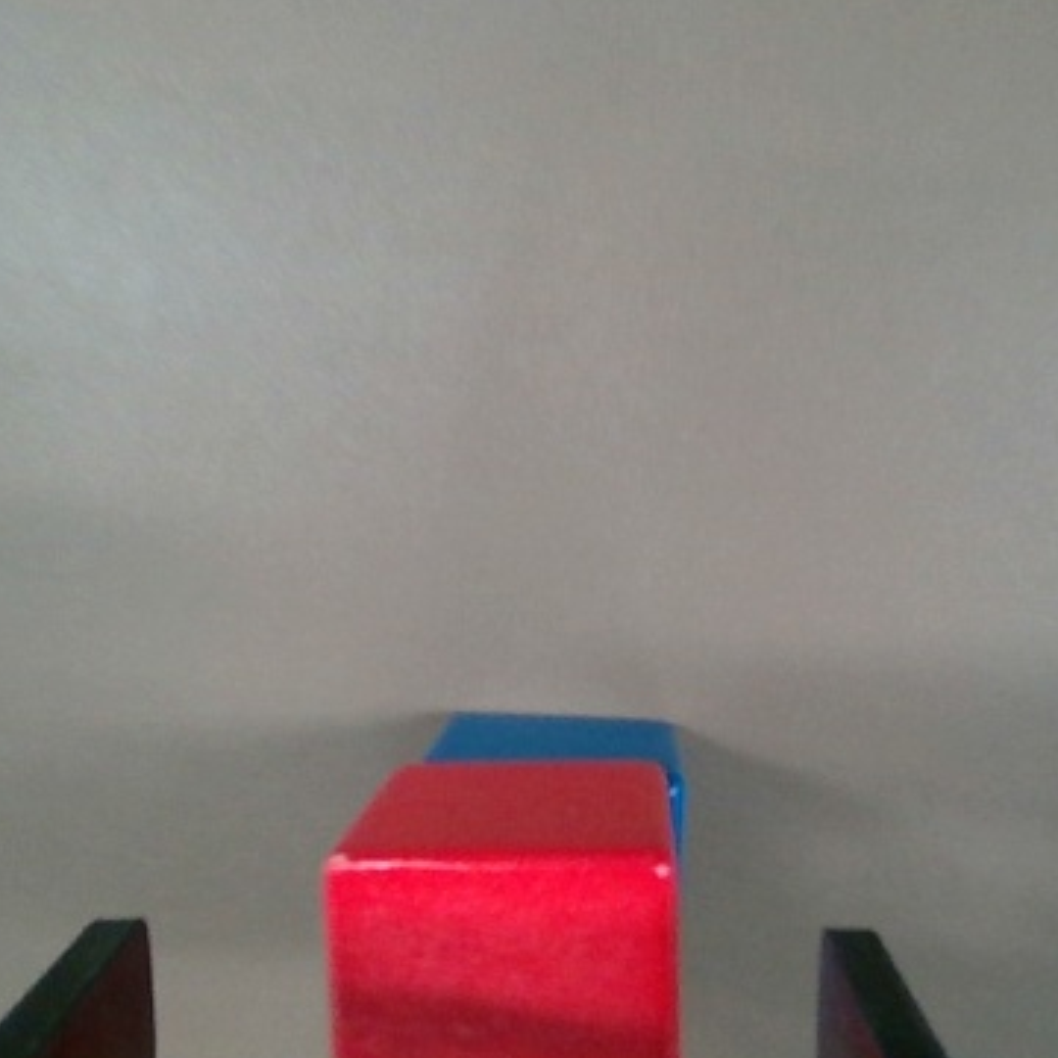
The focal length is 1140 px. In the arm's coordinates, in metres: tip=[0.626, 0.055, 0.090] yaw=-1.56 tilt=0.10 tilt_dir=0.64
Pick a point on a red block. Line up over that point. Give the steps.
Red block: at (495, 891)
Going straight down, the gripper lands at: (497, 956)
Error right in the picture ~ 0.000 m
Error up in the picture ~ 0.011 m
Picture right, in the arm's axes = (cos(yaw), sin(yaw)) = (cos(-1.56), sin(-1.56)) = (0.011, -1.000)
Picture up, in the arm's axes = (-sin(yaw), cos(yaw)) = (1.000, 0.011)
Move = error right * picture right + error up * picture up = 0.000 * (0.011, -1.000) + 0.011 * (1.000, 0.011) = (0.011, 0.000) m
New position = tip + move = (0.626, 0.055) + (0.011, 0.000) = (0.637, 0.055) m
Length of the move = sqrt(0.011**2 + 0.000**2) = 0.011 m
Lined up before moving (within 0.02 m)? 0.011 < 0.02, so yes
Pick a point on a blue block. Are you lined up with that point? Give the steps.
Blue block: at (477, 736)
Going straight down, the gripper lands at: (497, 956)
Error right in the picture ~ -0.013 m
Error up in the picture ~ 0.016 m
Picture right, in the arm's axes = (cos(yaw), sin(yaw)) = (cos(-1.56), sin(-1.56)) = (0.011, -1.000)
Picture up, in the arm's axes = (-sin(yaw), cos(yaw)) = (1.000, 0.011)
Move = error right * picture right + error up * picture up = -0.013 * (0.011, -1.000) + 0.016 * (1.000, 0.011) = (0.016, 0.013) m
New position = tip + move = (0.626, 0.055) + (0.016, 0.013) = (0.642, 0.068) m
Length of the move = sqrt(0.016**2 + 0.013**2) = 0.021 m
Lined up (within 0.02 m)? 0.021 >= 0.02, so no
